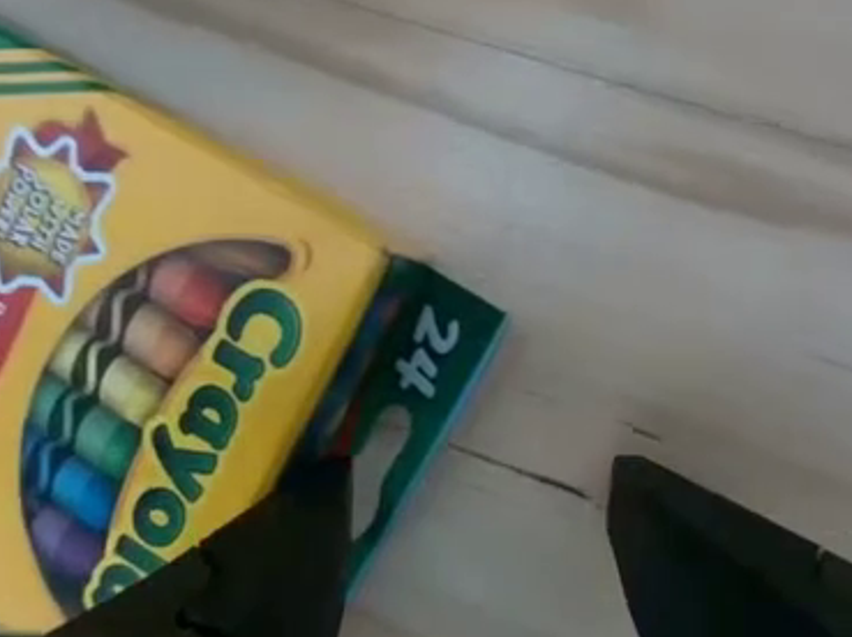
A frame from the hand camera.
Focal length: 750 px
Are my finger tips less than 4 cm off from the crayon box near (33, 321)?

no

